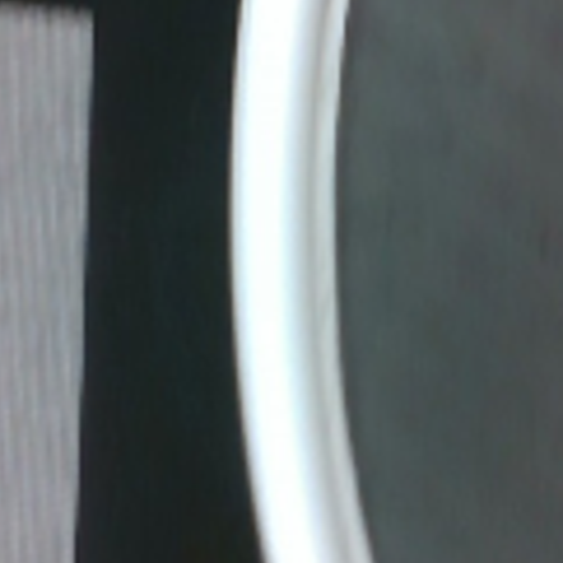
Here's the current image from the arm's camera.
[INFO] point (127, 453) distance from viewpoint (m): 0.377
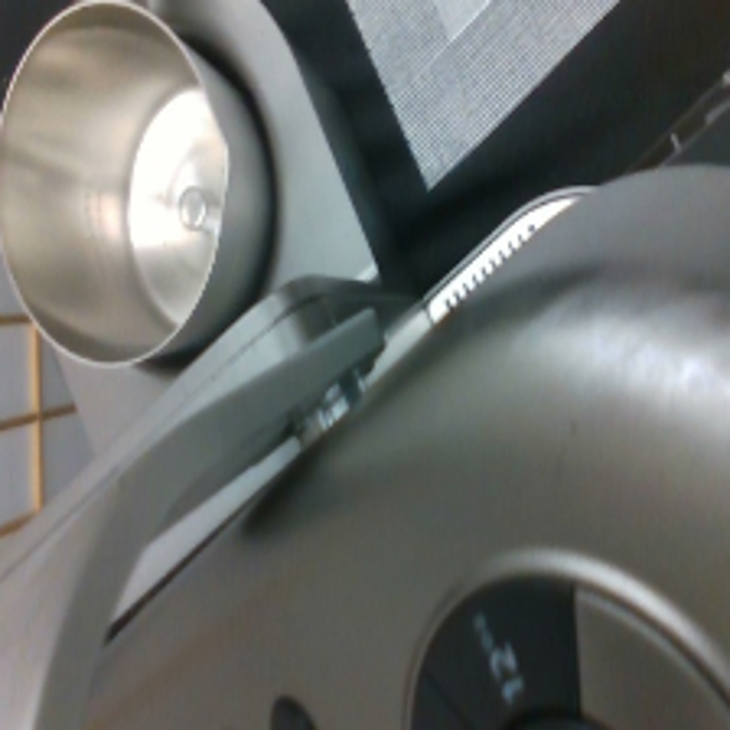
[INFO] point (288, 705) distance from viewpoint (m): 0.175
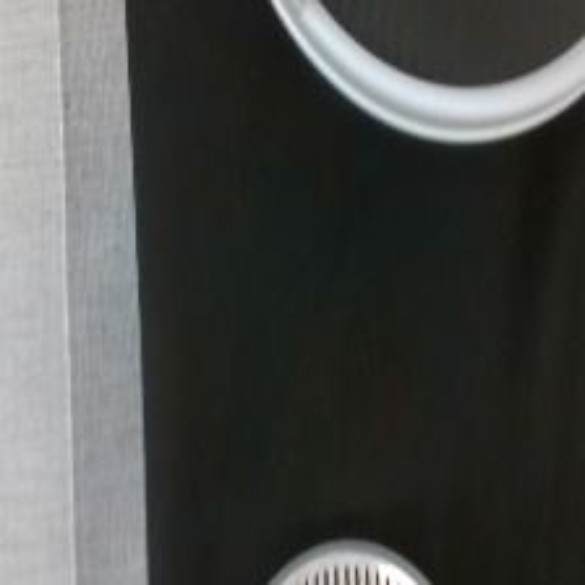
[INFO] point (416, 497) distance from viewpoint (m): 0.389
